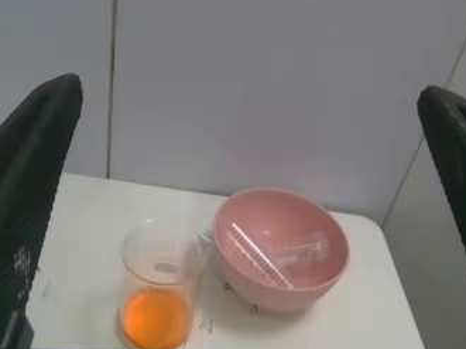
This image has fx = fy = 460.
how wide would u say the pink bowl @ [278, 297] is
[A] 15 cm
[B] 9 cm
A

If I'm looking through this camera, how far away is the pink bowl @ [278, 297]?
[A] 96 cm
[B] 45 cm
B

